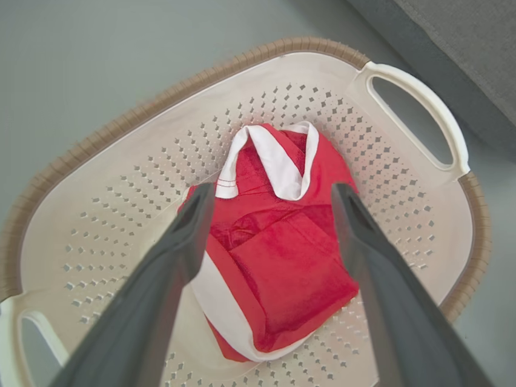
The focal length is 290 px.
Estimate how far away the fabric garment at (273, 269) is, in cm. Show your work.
Physical size ≈ 21.8 cm
Edges: (270, 126), (276, 358)
Size in the image = √((276 - 270)² + (358 - 126)²) = 232 px
Distance from the camera = focal length × physical size / size in the image = 290 × 21.8 / 232 = 27.2 cm
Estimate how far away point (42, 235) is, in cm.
18.4
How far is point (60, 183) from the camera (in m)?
0.185
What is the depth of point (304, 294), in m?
0.278
